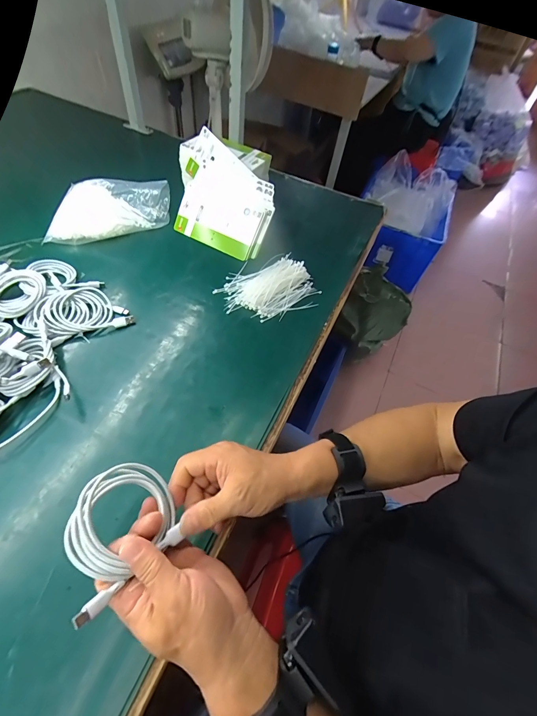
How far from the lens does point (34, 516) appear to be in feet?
1.167

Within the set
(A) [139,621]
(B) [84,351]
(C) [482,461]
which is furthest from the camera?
(B) [84,351]

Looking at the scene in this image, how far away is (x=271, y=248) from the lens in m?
0.807

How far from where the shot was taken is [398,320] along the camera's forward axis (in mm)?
1144

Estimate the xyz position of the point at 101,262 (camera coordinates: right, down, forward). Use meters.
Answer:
(-0.321, -0.183, 0.602)

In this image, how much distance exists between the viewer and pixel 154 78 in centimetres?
134.8

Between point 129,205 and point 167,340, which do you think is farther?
point 129,205

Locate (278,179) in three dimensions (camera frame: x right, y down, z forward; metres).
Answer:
(0.026, -0.473, 0.832)

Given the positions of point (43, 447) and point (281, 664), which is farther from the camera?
point (43, 447)

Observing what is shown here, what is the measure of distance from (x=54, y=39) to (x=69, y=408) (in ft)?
4.448

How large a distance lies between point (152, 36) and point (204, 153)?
3.570 feet

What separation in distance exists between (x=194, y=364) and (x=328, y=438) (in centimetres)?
23.5

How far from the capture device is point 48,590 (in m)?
0.323

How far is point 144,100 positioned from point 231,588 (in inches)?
70.89

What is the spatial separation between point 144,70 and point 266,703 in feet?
6.314

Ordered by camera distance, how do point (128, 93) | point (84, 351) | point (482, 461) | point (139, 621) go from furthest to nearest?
point (128, 93) → point (84, 351) → point (482, 461) → point (139, 621)

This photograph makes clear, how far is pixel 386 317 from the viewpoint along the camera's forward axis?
1133mm

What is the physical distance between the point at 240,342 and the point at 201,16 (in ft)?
3.709

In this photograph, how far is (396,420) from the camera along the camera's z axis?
1.286 feet

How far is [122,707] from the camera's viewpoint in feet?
0.919

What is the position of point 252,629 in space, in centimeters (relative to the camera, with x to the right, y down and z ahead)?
(-1.4, 23.1, 26.8)

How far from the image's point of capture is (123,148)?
95.0cm

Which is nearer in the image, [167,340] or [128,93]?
[167,340]
